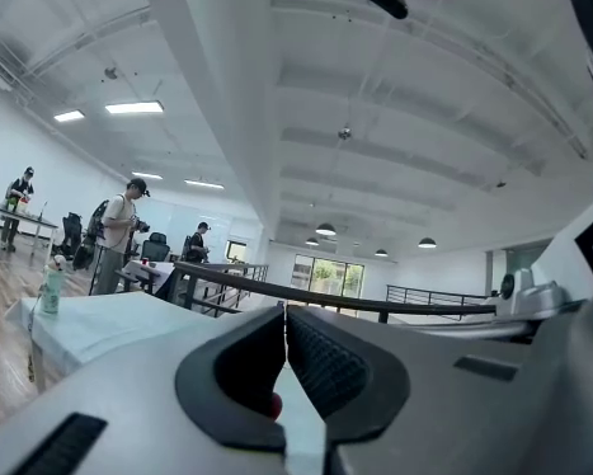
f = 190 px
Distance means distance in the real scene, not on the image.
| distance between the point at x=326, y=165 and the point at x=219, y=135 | 3.41 meters. |
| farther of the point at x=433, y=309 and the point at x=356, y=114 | The point at x=356, y=114. |
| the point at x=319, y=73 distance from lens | 2.00 meters. |
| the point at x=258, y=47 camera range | 1.26 meters. |
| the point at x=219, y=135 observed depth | 1.45 meters. |
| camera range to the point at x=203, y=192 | 5.42 meters. |
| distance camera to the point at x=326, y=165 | 4.42 meters. |
